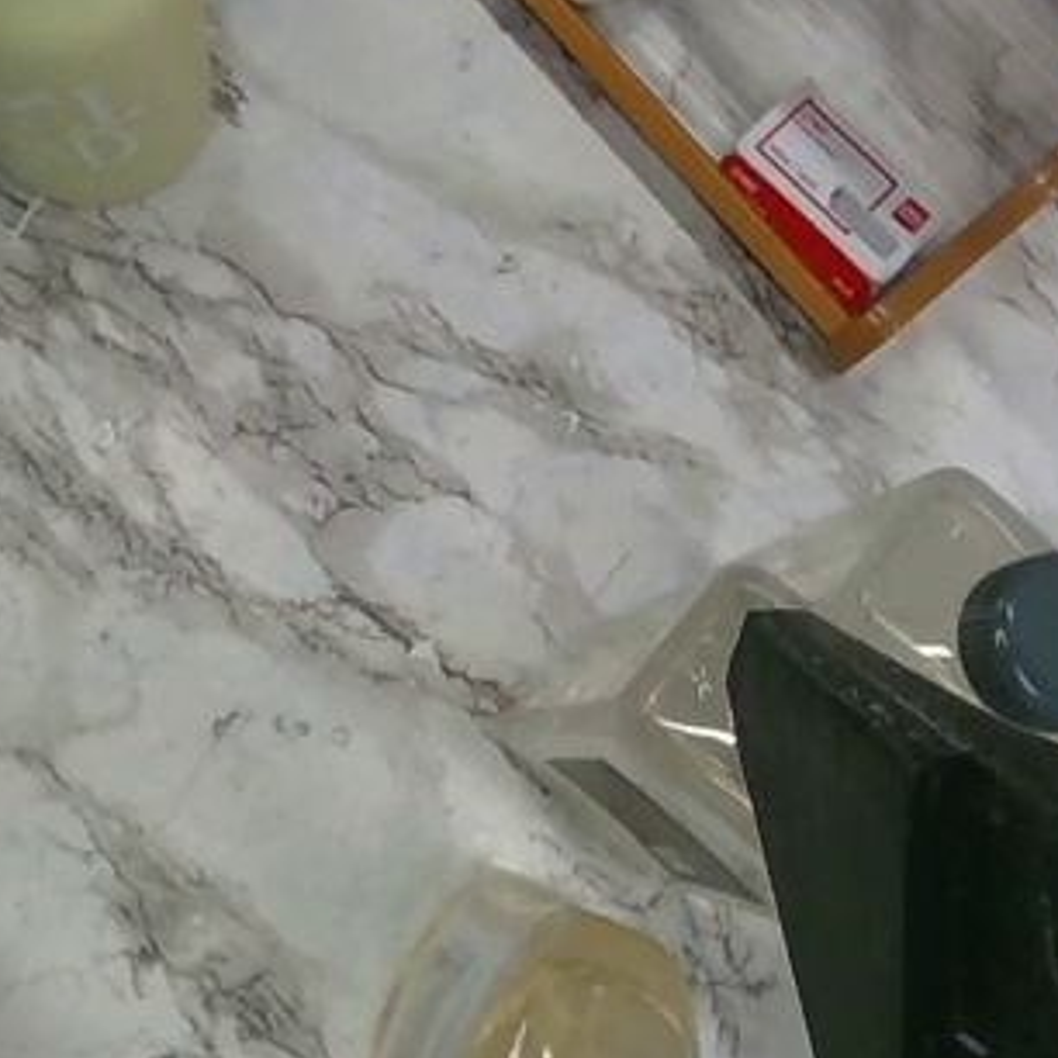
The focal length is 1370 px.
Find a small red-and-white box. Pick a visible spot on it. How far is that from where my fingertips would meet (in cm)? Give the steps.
Where the fingertips would meet: at (331, 633), depth ≈ 14.9 cm
Small red-and-white box: at (845, 216), depth ≈ 45.1 cm
Forward = object depth - fingertip depth = 45.1 - 14.9 = 30.2 cm
Right of the fingertips ≈ 15.7 cm
Down from the fingertips ≈ -10.1 cm
Straight-line distance = sqrt(forward^2 + right^2 + down^2) = sqrt(30.2^2 + 15.7^2 + (-10.1)^2) = 35.5 cm
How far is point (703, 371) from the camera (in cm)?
46.0
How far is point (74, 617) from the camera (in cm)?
42.5
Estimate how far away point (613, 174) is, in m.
0.473
